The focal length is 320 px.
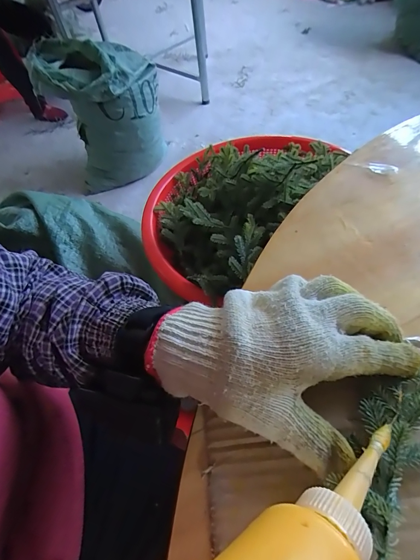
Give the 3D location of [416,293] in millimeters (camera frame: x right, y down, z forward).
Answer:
(177, 11, 270)

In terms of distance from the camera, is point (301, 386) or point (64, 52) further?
point (64, 52)

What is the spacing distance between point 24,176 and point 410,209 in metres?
1.877

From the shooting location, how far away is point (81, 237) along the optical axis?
0.645m

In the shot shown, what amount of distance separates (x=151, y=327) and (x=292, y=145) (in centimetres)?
55.7

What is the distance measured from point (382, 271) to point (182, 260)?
0.302 m

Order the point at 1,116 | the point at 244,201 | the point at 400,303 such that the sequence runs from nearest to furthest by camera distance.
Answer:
the point at 400,303, the point at 244,201, the point at 1,116

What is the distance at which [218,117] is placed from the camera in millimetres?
1799

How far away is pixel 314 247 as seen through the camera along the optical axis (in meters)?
0.311

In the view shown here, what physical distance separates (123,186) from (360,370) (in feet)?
4.897

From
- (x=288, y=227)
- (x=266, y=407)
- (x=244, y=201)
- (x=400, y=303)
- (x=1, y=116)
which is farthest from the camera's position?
(x=1, y=116)

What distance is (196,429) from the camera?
0.226 m

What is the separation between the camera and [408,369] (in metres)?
0.208

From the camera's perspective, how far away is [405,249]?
29.6 cm

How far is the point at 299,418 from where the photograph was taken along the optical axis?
0.632 ft

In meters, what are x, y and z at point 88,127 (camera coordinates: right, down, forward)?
(-0.505, -0.638, 1.318)

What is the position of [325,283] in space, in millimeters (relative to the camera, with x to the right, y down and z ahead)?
(85, 3, 233)

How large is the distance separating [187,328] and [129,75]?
4.215 ft

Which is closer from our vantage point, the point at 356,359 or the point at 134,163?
the point at 356,359

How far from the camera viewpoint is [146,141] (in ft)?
4.581

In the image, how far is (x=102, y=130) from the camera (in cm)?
128.1

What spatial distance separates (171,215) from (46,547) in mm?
459
